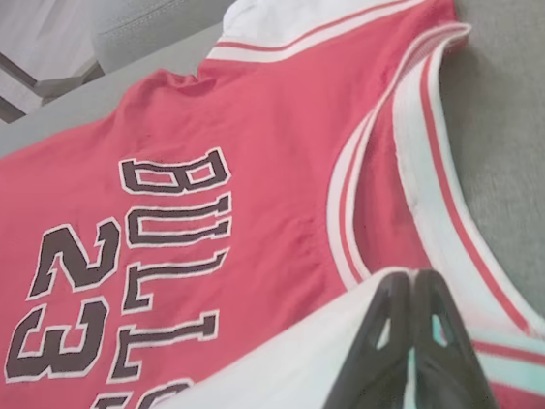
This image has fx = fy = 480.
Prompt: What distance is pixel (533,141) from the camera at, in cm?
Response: 18 centimeters.

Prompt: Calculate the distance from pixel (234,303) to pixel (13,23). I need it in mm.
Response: 2320 millimeters.

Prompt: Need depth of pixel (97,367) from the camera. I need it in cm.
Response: 25 centimeters.

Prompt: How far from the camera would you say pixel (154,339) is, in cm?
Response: 24 centimeters.

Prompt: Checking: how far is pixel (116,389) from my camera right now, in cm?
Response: 24 centimeters.

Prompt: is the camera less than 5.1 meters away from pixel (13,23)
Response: Yes.

